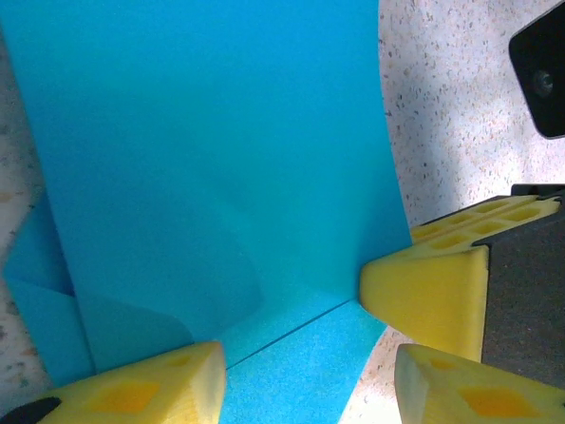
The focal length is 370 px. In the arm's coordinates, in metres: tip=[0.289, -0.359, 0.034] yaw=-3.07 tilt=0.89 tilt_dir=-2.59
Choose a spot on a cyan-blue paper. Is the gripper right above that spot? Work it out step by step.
Cyan-blue paper: pixel (212, 138)
Spot straight below the gripper: (264, 344)
Error right in the picture ≈ -0.015 m
Error up in the picture ≈ 0.056 m
Picture right, in the arm's axes = (cos(yaw), sin(yaw)) = (cos(-3.07), sin(-3.07)) = (-0.997, -0.072)
Picture up, in the arm's axes = (-sin(yaw), cos(yaw)) = (0.072, -0.997)
Move = error right × picture right + error up × picture up = -0.015 × (-0.997, -0.072) + 0.056 × (0.072, -0.997) = (0.019, -0.055) m
Goal = tip + move = (0.289, -0.359) + (0.019, -0.055) = (0.308, -0.414) m
Distance to move = √(0.019² + (-0.055)²) = 0.058 m
Lined up (within 0.02 m)? 0.058 ≥ 0.02, so no
